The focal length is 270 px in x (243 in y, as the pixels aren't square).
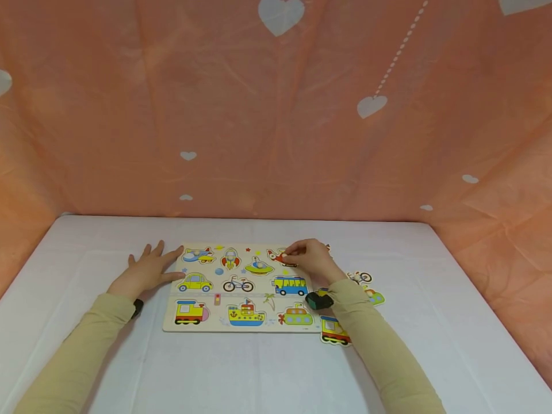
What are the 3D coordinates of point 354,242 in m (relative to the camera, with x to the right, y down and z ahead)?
(0.199, 0.103, 0.731)

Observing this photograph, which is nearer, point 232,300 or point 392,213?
point 232,300

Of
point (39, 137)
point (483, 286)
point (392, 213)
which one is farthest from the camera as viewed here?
point (392, 213)

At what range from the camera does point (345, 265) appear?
67.3cm

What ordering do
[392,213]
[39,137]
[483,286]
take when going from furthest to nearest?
[392,213]
[483,286]
[39,137]

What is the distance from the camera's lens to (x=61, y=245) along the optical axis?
57.0 centimetres

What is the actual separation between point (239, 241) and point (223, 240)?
39 mm

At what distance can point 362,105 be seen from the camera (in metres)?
0.51

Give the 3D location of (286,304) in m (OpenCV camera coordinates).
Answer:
(0.019, 0.221, 0.563)

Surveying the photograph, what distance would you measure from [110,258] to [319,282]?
473 millimetres

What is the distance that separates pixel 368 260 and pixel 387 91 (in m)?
0.42

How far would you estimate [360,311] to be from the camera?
0.48 metres

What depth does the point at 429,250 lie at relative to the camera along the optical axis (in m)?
0.74

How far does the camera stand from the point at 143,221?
672mm

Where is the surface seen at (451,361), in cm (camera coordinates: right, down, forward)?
(31.5, 31.3, 53.9)

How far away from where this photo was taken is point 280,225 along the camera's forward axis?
2.418 feet

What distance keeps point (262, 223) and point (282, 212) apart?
65mm

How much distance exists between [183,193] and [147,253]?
17.4 centimetres

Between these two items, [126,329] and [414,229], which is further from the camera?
[414,229]

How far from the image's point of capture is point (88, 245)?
585mm

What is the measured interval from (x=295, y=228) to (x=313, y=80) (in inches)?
16.15

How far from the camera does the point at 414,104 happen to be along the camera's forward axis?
1.720 ft

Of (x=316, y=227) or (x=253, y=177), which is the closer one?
(x=253, y=177)
